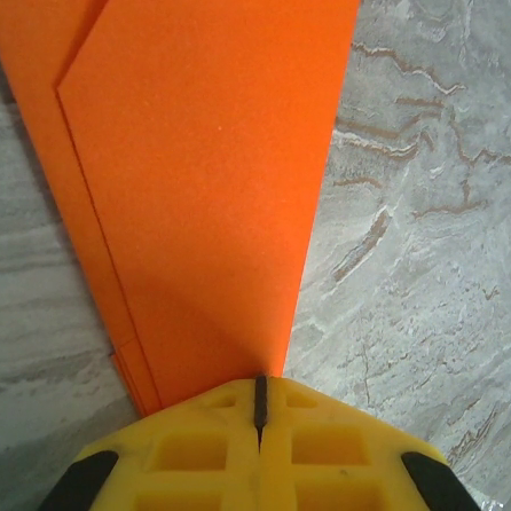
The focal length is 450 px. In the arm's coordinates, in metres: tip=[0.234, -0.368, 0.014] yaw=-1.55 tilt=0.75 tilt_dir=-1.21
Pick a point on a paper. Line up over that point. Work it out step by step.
Paper: pixel (213, 167)
Spot straight below the gripper: (248, 399)
Gap right in the picture ≈ -0.013 m
Gap up in the picture ≈ 0.049 m
Picture right, in the arm's axes = (cos(yaw), sin(yaw)) = (cos(-1.55), sin(-1.55)) = (0.021, -1.000)
Picture up, in the arm's axes = (-sin(yaw), cos(yaw)) = (1.000, 0.021)
Move = gap right · picture right + gap up · picture up = -0.013 · (0.021, -1.000) + 0.049 · (1.000, 0.021) = (0.049, 0.014) m
Goal = tip + move = (0.234, -0.368) + (0.049, 0.014) = (0.283, -0.354) m
Length of the move = √(0.049² + 0.014²) = 0.051 m
Lined up to begin with (within 0.02 m)? 0.051 ≥ 0.02, so no
